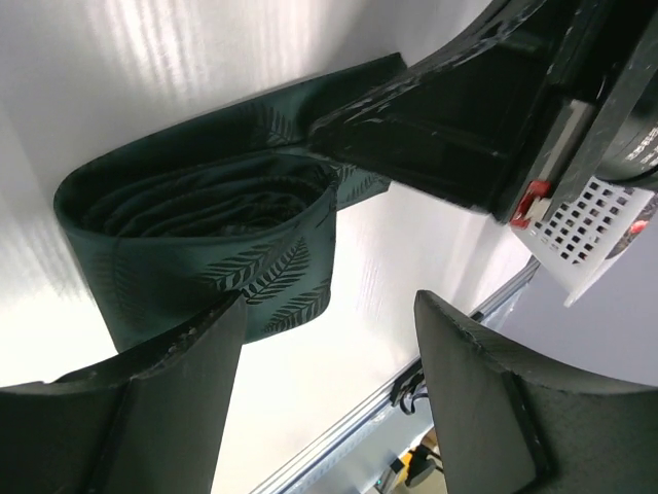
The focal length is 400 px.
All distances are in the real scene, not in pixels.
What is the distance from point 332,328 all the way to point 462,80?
219 millimetres

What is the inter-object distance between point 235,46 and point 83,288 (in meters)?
0.11

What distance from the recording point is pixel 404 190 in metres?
0.27

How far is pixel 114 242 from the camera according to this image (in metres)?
0.12

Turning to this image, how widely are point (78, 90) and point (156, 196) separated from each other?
0.04 metres

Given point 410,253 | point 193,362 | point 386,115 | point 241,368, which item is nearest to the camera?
point 193,362

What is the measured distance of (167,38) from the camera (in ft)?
0.40

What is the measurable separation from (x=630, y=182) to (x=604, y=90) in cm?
5.8

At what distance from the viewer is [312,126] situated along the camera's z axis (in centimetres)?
17.8

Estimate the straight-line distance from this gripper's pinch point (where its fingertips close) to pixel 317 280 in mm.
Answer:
9

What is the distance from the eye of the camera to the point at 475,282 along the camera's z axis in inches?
20.96

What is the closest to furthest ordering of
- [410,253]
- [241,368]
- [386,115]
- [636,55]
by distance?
1. [636,55]
2. [386,115]
3. [241,368]
4. [410,253]

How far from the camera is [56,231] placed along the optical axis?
0.13 metres

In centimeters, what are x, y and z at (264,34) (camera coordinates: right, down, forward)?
(-2.4, -7.7, 14.3)

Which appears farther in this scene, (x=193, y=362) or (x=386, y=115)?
(x=386, y=115)

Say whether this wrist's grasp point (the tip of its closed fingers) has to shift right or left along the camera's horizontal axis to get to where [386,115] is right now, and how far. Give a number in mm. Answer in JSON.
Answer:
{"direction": "right", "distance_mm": 24}

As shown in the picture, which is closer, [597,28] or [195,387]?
[195,387]

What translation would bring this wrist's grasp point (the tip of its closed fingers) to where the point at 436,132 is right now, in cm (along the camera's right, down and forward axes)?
(4.3, -6.4, 1.0)

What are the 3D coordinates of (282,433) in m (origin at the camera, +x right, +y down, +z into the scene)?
(-0.048, 0.174, 0.380)

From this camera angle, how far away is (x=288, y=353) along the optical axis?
0.30m

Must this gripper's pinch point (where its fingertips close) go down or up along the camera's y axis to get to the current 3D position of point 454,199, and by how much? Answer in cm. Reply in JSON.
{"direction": "up", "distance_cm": 3.9}

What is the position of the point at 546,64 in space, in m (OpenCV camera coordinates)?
(0.073, -0.063, 0.135)

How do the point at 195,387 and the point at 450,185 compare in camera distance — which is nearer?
the point at 195,387

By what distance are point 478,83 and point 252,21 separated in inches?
3.31

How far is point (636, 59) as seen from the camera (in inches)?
4.91

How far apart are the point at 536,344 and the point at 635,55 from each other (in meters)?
0.82

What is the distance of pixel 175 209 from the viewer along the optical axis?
0.14 m
